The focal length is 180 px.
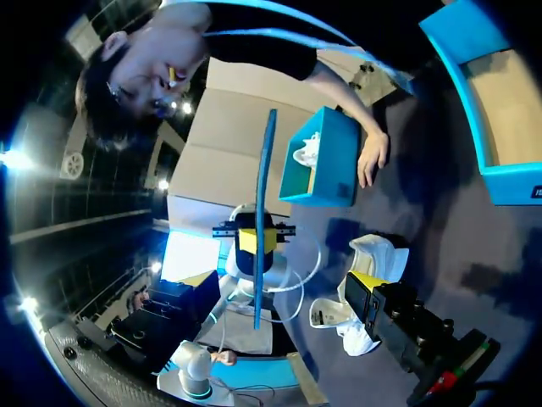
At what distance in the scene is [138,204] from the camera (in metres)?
4.12

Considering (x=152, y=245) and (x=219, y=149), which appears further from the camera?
(x=152, y=245)

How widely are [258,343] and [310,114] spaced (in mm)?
2548

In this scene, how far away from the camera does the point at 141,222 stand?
438.1 centimetres

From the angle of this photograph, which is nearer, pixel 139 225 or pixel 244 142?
pixel 244 142

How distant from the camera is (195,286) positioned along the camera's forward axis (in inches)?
3.19

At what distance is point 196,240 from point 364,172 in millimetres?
1946

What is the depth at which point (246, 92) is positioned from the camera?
1.96 metres

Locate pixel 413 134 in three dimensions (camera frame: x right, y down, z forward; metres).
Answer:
(0.300, -0.171, 0.304)

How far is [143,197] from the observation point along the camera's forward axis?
4.29m

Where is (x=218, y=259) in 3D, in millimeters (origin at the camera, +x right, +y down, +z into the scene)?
(-751, 591, 1900)

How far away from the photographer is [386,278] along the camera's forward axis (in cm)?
28.0

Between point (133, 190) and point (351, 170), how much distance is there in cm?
562.3

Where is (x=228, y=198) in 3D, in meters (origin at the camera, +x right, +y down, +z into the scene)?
(-0.598, -0.105, 1.874)

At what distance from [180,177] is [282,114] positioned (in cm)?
149.6

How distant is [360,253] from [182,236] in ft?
6.60

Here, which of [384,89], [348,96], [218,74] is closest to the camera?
[348,96]

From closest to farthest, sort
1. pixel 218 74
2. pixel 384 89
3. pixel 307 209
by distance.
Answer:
pixel 307 209 → pixel 384 89 → pixel 218 74

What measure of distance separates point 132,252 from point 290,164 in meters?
5.97

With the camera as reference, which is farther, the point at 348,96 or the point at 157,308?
the point at 348,96

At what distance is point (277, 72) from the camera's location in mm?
1688

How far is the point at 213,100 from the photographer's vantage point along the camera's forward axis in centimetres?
189.2

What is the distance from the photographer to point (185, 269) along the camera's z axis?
1.71 metres
